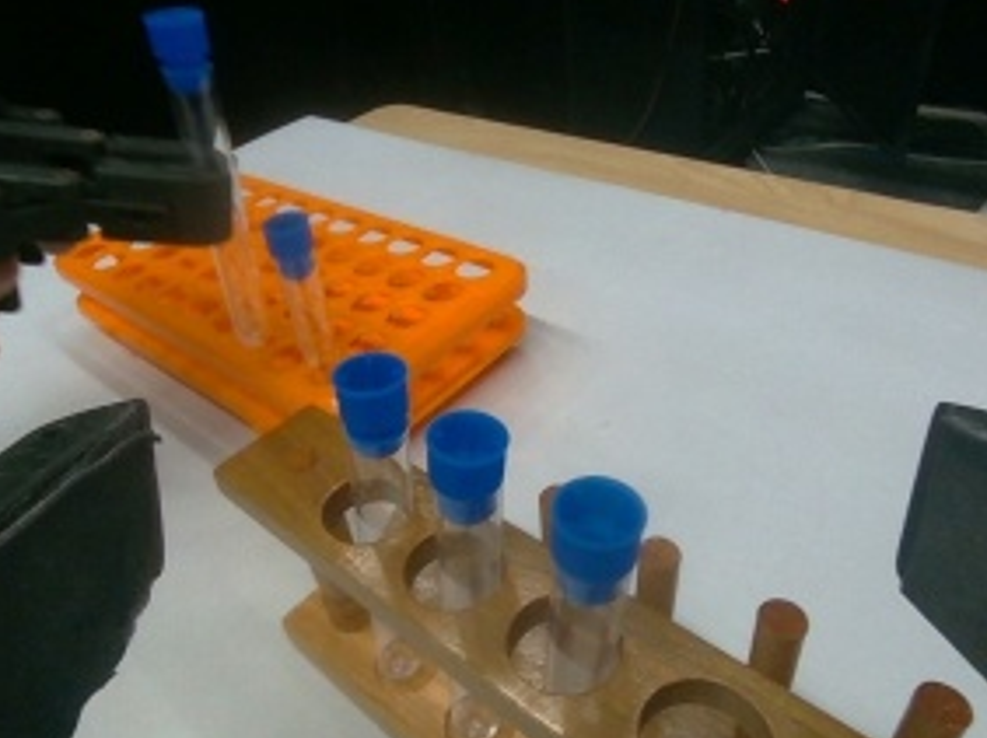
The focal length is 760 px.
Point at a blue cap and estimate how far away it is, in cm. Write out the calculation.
Position in the image: (372, 375)
Edges: (371, 355), (371, 456)
Apparent size = 456 - 355 = 101 px
True size ≈ 2.2 cm
Distance = focal length × true size / apparent size = 760 × 2.2 / 101 = 16.6 cm
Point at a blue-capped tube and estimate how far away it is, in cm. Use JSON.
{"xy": [176, 26], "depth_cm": 20.8}
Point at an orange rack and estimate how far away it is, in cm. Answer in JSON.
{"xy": [421, 292], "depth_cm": 33.4}
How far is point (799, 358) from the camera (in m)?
0.34
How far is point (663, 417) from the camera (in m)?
0.32
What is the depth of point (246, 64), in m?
1.35
